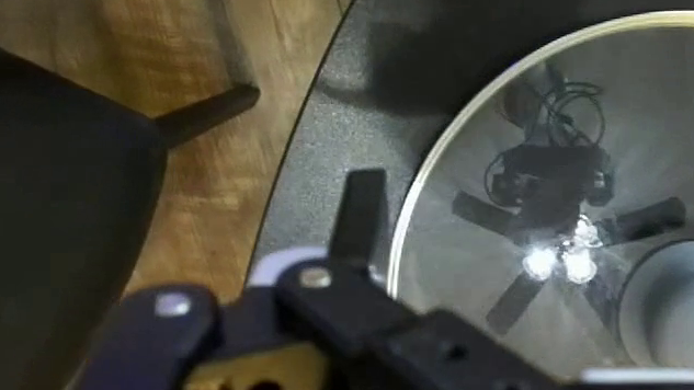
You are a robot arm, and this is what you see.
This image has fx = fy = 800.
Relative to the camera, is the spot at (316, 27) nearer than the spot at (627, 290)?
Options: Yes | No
No
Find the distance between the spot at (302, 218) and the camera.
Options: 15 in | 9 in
15 in
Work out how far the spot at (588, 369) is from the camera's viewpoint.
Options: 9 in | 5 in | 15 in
15 in
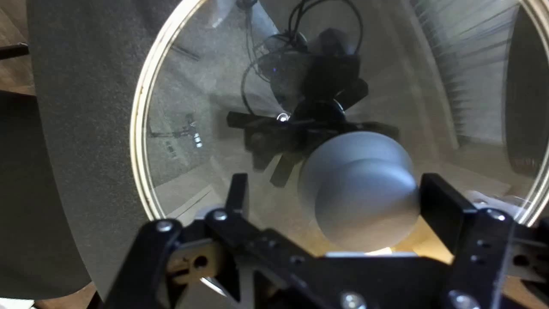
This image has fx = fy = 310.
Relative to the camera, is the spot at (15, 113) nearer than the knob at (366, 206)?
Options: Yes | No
No
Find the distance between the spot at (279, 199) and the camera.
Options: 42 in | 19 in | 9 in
9 in
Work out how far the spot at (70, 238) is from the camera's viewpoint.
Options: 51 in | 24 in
24 in
